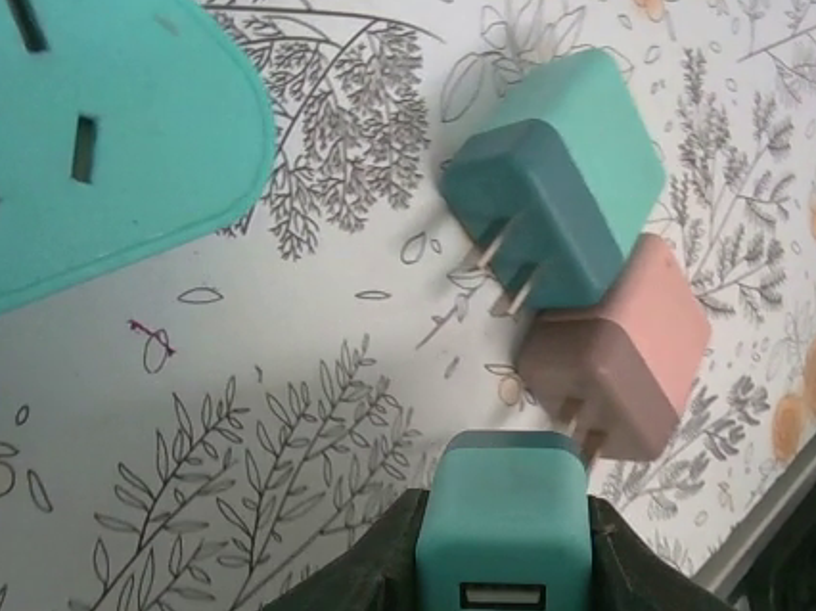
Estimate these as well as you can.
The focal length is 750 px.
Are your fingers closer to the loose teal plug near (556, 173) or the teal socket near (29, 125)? The loose teal plug
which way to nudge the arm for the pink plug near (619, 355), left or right Right
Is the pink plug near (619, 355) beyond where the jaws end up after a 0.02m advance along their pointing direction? Yes
